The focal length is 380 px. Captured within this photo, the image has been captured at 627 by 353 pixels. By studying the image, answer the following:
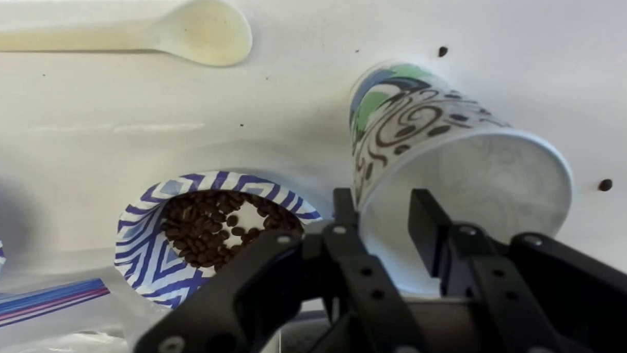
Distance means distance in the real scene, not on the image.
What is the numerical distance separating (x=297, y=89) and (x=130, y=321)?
26.0cm

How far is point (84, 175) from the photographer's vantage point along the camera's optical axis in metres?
0.26

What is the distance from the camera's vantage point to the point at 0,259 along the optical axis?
0.833 ft

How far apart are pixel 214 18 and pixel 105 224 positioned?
0.600ft

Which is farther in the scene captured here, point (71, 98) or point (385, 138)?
point (71, 98)

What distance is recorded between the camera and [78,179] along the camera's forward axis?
0.26 metres

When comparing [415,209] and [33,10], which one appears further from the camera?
[33,10]

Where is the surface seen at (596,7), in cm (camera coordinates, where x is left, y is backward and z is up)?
(-15.9, -21.4, 9.5)

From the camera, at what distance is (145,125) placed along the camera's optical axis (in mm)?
242

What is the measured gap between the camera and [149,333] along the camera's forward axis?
0.271 ft

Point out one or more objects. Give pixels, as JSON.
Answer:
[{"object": "upright cup", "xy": [458, 163]}]

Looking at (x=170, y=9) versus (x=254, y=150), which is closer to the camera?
(x=170, y=9)

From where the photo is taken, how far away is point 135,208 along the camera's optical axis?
23.5 cm

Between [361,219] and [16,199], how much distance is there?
264 mm

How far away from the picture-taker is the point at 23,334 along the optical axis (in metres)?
0.30

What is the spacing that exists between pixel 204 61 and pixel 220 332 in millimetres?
172

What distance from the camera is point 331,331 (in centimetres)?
8.7

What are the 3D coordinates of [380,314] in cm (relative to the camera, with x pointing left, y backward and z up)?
(-1.4, -8.1, -2.9)
